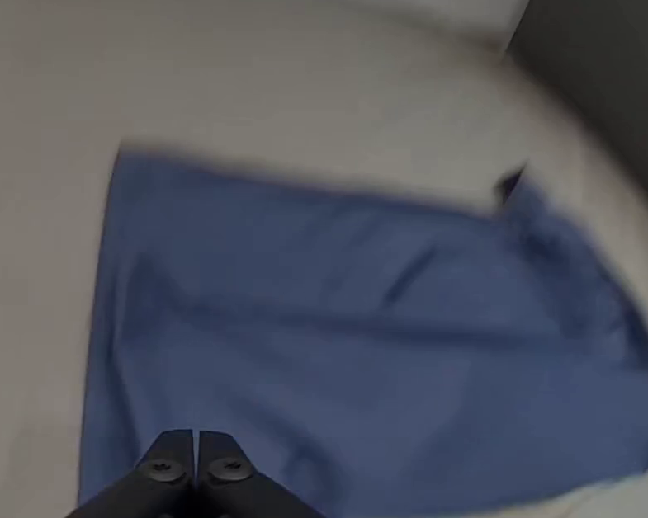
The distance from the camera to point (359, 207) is 49.8 cm.
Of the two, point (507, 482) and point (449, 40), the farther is point (449, 40).
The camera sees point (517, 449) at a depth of 36.9 cm.
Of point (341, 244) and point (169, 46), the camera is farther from point (169, 46).
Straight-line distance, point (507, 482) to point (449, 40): 115.4 cm.
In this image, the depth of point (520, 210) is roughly 62.8 cm.
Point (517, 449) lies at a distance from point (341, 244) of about 24.4 cm.
